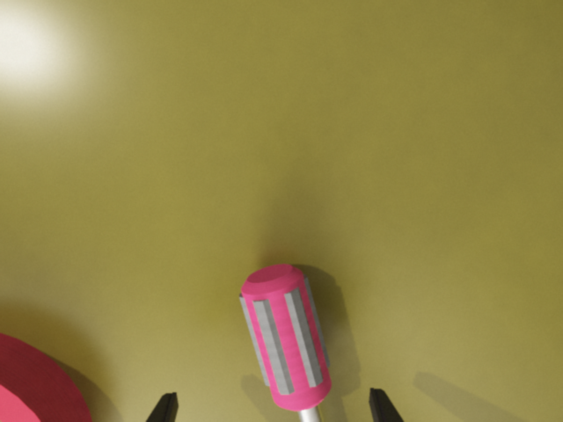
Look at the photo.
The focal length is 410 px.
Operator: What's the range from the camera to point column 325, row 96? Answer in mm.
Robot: Depth: 152mm.
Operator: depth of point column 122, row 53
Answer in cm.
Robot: That's 15.0cm.
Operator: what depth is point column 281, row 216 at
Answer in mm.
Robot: Roughly 160mm.
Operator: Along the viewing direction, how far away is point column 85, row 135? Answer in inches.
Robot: Around 6.1in.
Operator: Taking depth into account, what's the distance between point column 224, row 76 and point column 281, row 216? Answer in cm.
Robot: I get 5.6cm.
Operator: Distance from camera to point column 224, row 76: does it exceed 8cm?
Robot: yep
